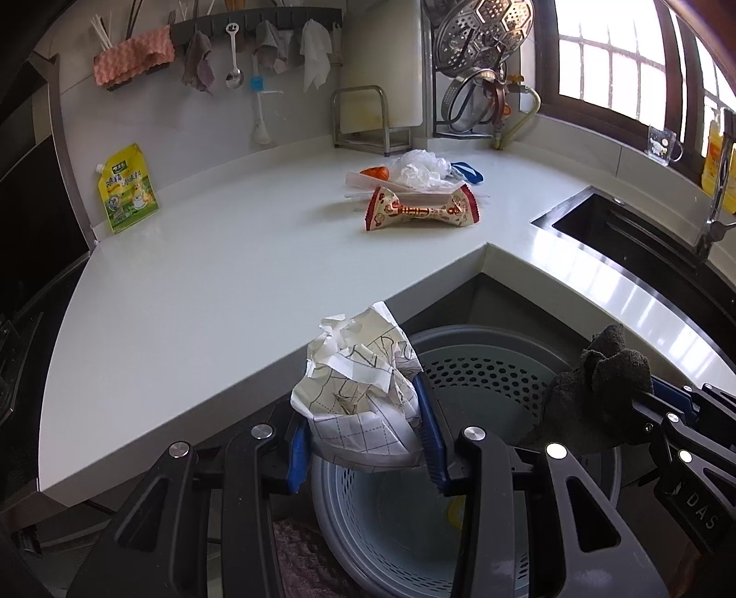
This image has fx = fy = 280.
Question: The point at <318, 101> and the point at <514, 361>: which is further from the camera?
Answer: The point at <318, 101>.

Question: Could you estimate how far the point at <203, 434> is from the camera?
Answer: 154 mm.

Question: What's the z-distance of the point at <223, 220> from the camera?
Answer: 349 mm.

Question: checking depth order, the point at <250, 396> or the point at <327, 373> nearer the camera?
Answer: The point at <327, 373>.

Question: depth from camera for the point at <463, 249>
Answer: 249 mm.

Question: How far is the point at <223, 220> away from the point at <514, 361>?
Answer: 411 mm.

